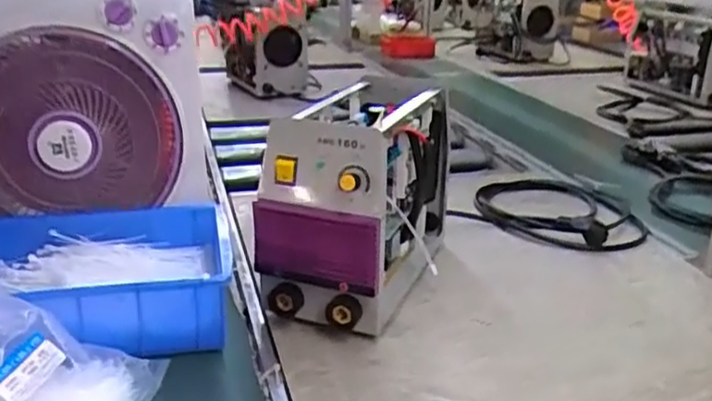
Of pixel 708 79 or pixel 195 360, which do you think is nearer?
pixel 195 360

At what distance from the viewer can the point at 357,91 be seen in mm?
942

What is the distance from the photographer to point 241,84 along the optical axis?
187.1cm

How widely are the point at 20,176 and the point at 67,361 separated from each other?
0.980 ft

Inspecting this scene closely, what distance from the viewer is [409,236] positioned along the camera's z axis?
92.5cm

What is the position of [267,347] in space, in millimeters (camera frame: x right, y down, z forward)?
(-99, 166, 771)

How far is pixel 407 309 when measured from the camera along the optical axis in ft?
2.748

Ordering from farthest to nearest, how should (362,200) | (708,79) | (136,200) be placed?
(708,79) > (136,200) > (362,200)

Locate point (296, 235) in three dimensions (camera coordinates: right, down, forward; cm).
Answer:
(-6.2, 3.6, 71.6)

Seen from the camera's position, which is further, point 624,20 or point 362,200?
point 624,20

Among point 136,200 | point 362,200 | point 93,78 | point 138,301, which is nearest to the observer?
point 138,301

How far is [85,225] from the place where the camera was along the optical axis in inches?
32.14

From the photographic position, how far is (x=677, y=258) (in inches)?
38.79

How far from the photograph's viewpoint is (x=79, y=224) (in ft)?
2.645

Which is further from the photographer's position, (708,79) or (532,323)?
(708,79)

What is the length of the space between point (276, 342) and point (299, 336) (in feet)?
0.085

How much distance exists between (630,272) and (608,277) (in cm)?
3.4

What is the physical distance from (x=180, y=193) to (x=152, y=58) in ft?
1.041

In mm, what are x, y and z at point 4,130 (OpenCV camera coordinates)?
(-418, -83, 814)

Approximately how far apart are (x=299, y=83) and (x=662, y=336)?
124.1 centimetres

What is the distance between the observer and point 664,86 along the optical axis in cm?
215.5

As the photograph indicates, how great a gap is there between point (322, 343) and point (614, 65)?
7.475 feet

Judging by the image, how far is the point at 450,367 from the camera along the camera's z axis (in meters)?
0.732
